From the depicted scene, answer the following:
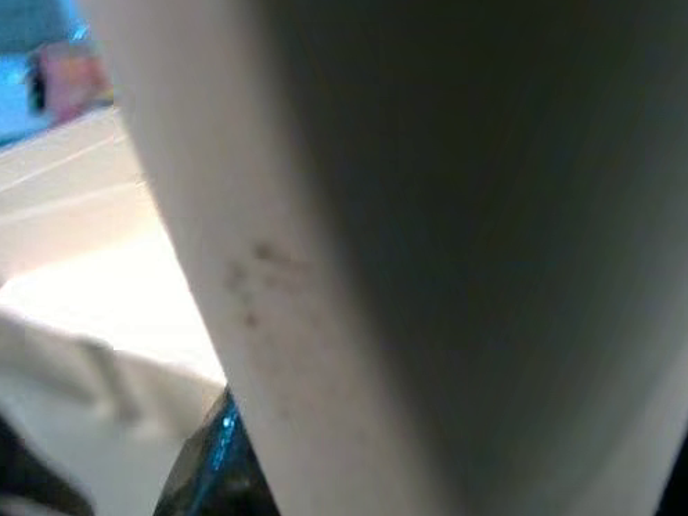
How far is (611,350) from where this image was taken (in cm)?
6.0

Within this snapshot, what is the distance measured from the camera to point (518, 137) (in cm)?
4.9

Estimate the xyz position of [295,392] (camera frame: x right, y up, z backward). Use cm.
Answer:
(-0.5, -1.5, -6.4)

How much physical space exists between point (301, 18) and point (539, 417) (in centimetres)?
4.8

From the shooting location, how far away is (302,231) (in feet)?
0.182

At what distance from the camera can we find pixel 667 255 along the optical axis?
0.191 ft

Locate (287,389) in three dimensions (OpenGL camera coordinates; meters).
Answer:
(-0.006, -0.015, -0.064)

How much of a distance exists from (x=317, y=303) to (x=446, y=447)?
2.3 centimetres

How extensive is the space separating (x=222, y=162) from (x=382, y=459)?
0.124 ft

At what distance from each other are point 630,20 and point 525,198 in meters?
0.018

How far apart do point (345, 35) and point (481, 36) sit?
12mm

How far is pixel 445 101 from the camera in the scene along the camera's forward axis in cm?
4.9

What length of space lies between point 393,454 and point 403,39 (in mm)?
45

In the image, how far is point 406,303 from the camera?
0.181 ft

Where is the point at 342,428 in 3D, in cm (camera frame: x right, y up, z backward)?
(0.0, -1.9, -6.4)

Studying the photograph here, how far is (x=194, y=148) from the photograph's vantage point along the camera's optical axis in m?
0.059

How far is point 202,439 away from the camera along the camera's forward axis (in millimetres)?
72

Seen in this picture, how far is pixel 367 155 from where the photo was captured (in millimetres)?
51
